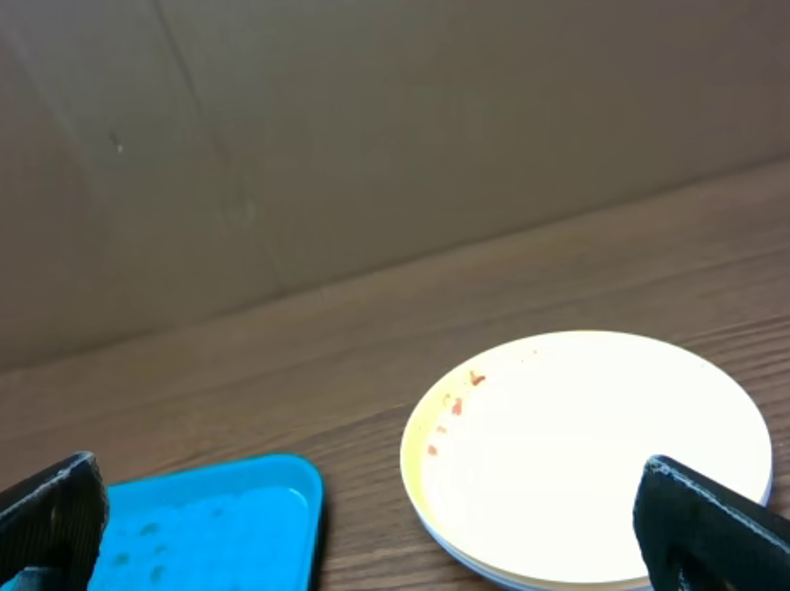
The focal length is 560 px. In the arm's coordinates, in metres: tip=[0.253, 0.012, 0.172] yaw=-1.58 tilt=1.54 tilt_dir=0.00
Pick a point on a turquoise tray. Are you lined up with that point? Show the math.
Turquoise tray: at (214, 525)
Going straight down, the gripper lands: below the image
Offset right in the image ≈ -0.164 m
Offset up in the image ≈ 0.180 m
Image right, in the arm's axes = (cos(yaw), sin(yaw)) = (cos(-1.58), sin(-1.58)) = (-0.009, -1.000)
Image up, in the arm's axes = (-sin(yaw), cos(yaw)) = (1.000, -0.009)
Move = offset right × image right + offset up × image up = -0.164 × (-0.009, -1.000) + 0.180 × (1.000, -0.009) = (0.181, 0.162) m
Target = tip + move = (0.253, 0.012) + (0.181, 0.162) = (0.434, 0.174) m
Length of the move = √(0.181² + 0.162²) = 0.243 m
Lined up (within 0.02 m)? 0.243 ≥ 0.02, so no
